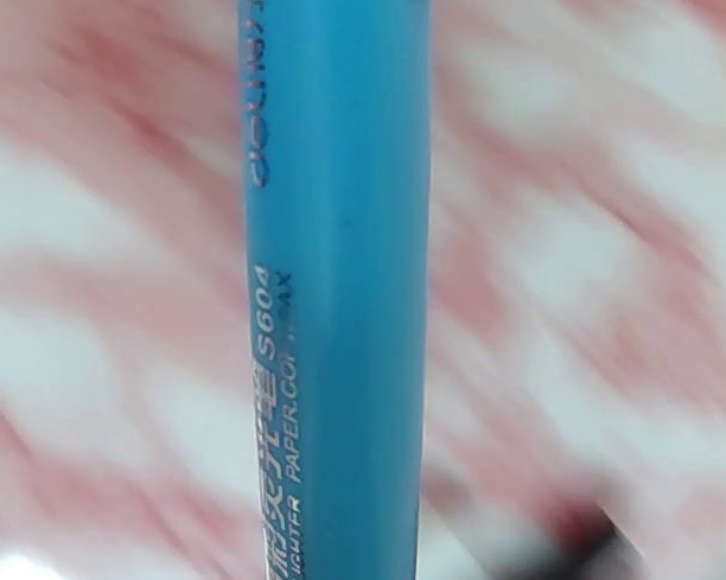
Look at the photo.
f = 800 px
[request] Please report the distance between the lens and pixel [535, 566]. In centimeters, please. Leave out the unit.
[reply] 17.5
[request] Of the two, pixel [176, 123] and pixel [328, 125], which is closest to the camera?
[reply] pixel [328, 125]
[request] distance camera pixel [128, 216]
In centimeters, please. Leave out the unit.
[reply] 14.5
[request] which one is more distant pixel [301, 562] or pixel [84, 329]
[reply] pixel [84, 329]
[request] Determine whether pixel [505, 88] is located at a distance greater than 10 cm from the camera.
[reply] yes
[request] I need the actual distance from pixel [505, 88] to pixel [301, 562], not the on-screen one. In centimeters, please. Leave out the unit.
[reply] 11.2
